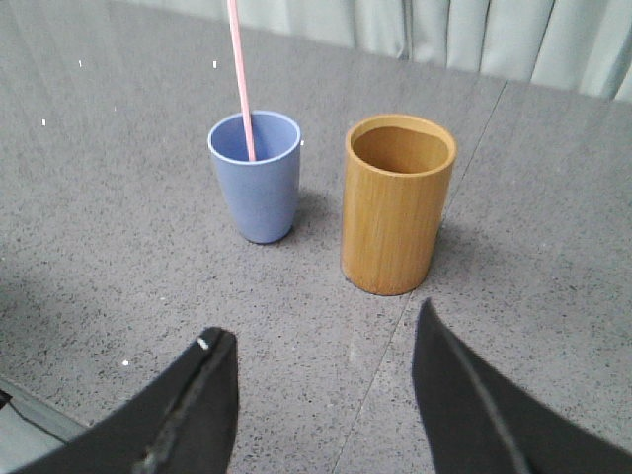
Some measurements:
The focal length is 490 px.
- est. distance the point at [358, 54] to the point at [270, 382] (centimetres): 56.3
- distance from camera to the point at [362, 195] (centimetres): 35.6
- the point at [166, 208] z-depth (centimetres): 50.7
